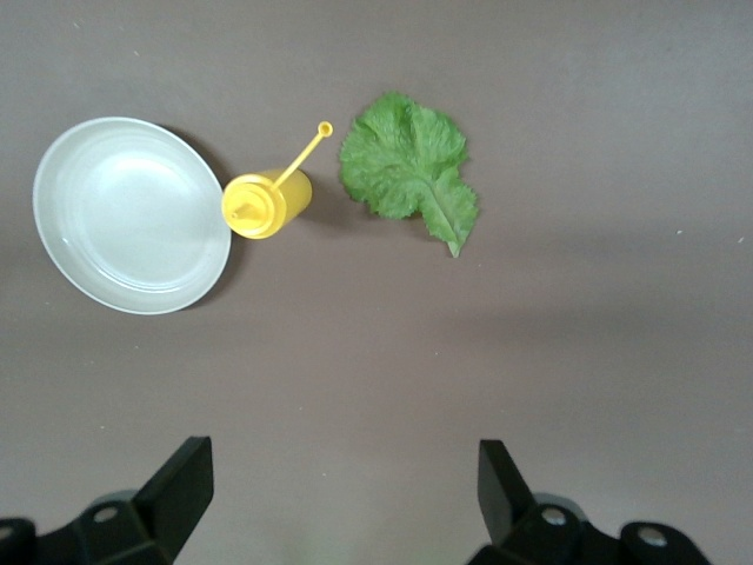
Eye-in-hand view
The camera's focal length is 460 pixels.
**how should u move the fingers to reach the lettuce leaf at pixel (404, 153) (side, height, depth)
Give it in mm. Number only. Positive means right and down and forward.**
[37, -152, 292]

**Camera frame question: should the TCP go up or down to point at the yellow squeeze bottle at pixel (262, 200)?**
up

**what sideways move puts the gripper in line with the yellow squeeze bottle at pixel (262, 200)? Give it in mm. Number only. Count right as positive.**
-69

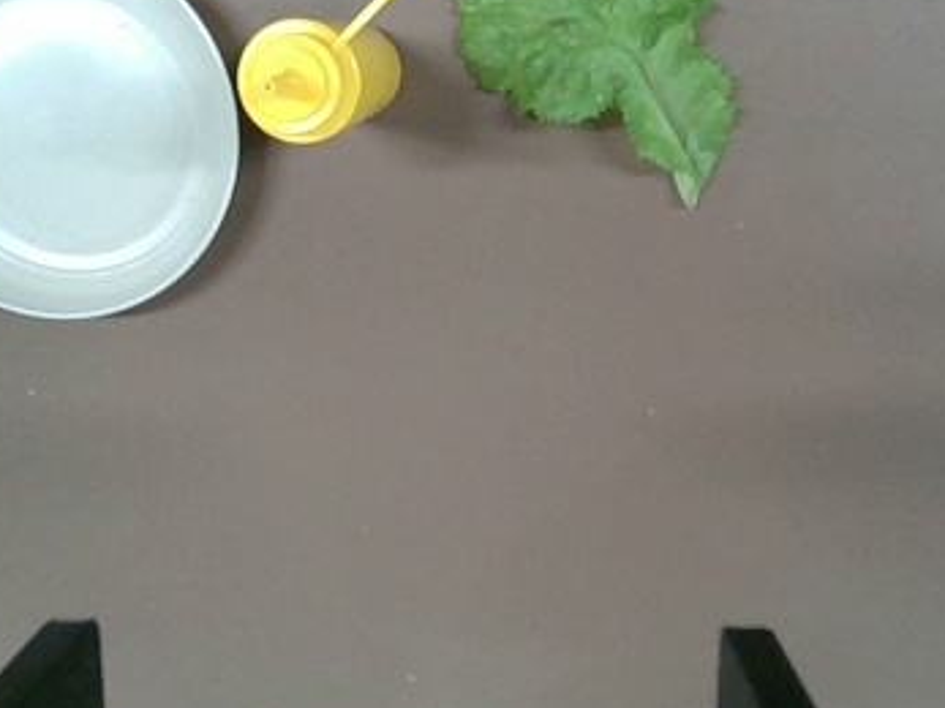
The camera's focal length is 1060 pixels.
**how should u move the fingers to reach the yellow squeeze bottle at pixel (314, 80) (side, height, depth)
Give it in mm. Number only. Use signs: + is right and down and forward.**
[-51, -102, 240]

